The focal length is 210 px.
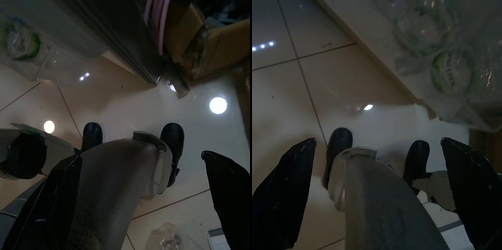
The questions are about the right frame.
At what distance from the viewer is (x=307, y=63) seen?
1.872ft

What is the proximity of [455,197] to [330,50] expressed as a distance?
0.572m

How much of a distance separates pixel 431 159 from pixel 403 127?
5.33 inches

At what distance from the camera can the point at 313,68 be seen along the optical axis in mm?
576

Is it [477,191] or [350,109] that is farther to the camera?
[350,109]

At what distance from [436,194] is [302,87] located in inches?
17.05

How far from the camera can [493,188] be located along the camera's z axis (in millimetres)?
78

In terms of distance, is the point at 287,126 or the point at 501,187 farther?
the point at 287,126

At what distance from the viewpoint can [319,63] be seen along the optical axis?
58.0 cm

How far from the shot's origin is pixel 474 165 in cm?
8.8

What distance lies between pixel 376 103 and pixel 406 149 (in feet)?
0.558

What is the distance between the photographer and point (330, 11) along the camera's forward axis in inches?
21.99

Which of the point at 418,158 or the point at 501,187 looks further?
the point at 418,158

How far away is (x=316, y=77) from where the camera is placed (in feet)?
1.899

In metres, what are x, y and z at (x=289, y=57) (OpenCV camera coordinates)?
(-0.234, -0.181, 0.554)

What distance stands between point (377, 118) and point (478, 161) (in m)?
0.541

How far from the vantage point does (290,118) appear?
0.565 m

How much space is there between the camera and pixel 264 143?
1.810 feet

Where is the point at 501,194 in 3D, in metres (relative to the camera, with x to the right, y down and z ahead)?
(0.043, 0.024, 0.075)

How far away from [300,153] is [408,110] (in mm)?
580

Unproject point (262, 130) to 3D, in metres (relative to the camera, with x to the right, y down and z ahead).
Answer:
(-0.305, 0.015, 0.548)
